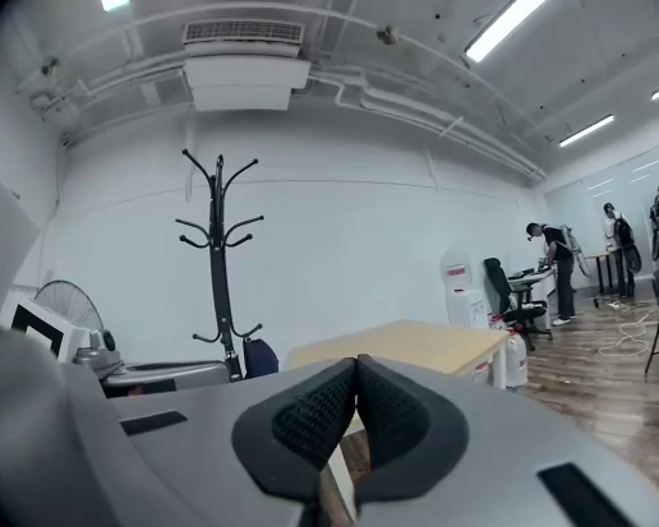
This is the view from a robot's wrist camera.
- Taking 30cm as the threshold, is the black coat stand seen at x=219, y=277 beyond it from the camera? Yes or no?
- Yes.
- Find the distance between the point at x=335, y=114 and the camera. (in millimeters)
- Around 1996mm.
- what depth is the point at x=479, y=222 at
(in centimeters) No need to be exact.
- Around 230cm.
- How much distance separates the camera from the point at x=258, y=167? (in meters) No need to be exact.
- Around 1.68m.
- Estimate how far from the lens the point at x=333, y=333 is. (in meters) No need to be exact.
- Around 1.58m.
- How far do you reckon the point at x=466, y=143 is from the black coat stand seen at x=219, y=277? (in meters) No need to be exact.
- Around 3.26m.
